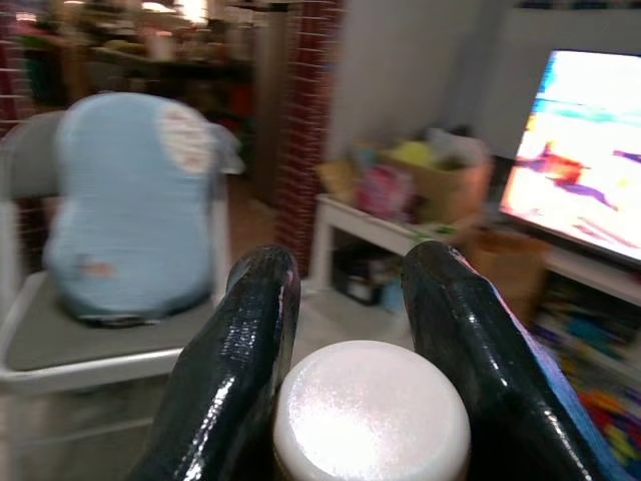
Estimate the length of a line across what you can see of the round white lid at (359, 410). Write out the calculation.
Actual size: about 2.9 cm
Endpoints: (277, 410), (465, 410)
Apparent size = 465 - 277 = 188 px
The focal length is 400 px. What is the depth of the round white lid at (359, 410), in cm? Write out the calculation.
Depth = focal length * actual size / apparent size = 400 * 2.9 / 188 = 6.2 cm
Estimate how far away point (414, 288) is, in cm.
9.3
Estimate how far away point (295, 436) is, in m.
0.058
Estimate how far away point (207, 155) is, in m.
0.883
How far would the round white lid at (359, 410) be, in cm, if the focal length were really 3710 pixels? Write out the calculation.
Depth = focal length * actual size / apparent size = 3710 * 2.9 / 188 = 57.2 cm
